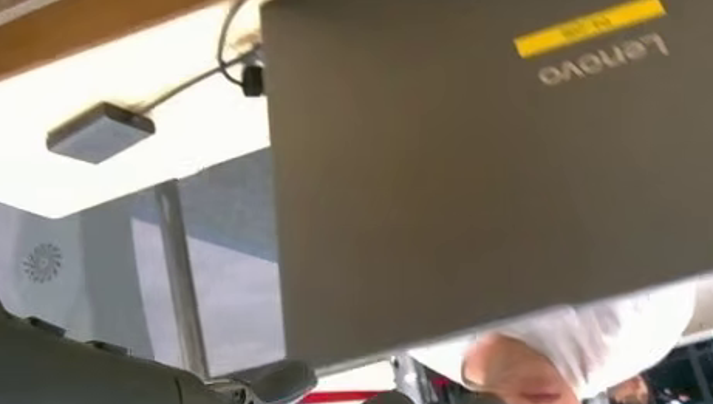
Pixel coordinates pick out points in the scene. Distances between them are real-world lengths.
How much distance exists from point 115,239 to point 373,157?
130.9cm

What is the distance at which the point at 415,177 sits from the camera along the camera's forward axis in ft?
1.05

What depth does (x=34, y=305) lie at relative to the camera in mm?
1449

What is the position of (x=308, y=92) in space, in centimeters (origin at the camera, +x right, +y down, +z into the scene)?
(-2.6, -6.0, 37.3)

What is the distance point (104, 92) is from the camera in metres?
0.48

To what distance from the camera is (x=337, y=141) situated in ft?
1.14

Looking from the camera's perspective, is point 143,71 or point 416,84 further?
point 143,71

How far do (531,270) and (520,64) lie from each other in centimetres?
11.2

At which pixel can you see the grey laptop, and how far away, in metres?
(662, 93), 0.296 metres

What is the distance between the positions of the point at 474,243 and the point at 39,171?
1.429 ft

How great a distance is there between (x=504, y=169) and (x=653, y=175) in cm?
6.4

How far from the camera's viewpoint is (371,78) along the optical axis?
0.36 meters

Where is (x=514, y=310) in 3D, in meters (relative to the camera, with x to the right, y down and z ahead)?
(0.065, 0.045, 0.270)

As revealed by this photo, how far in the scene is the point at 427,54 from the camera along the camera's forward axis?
35.6 cm

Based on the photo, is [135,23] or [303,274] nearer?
[135,23]

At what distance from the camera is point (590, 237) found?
27.4cm

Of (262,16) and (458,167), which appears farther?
(262,16)

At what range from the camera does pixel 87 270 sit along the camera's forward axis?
1416 millimetres
